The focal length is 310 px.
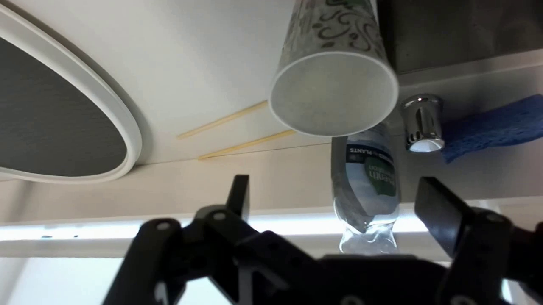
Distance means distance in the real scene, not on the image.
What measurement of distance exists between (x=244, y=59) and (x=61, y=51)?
194mm

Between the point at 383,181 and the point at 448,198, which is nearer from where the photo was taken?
the point at 448,198

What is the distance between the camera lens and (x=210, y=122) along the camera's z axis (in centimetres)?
44.9

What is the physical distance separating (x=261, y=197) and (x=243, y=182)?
1.093ft

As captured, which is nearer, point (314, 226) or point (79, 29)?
point (79, 29)

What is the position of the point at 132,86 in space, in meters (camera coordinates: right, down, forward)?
(-0.181, -0.086, 0.398)

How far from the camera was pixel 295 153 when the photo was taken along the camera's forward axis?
48.6 cm

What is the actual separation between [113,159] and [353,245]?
1.342 ft

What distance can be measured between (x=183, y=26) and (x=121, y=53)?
0.293 ft

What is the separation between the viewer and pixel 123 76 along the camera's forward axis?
38.4 centimetres

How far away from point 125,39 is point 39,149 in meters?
0.314

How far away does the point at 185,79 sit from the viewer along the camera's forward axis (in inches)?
14.95

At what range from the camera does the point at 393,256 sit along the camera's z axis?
0.098m

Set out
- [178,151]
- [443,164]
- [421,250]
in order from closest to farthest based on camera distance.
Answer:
[443,164]
[421,250]
[178,151]

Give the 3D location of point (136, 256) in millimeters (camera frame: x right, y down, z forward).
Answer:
(-41, 30, 92)

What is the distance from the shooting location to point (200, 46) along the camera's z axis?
0.334 m

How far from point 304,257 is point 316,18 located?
6.59 inches

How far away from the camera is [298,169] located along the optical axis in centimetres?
47.4

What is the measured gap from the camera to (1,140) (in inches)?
19.47

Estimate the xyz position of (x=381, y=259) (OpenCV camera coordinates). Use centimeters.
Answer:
(3.3, 3.3, 9.5)

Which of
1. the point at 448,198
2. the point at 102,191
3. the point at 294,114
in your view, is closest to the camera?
the point at 448,198

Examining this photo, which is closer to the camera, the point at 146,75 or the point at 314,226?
the point at 146,75

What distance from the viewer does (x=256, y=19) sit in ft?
0.978
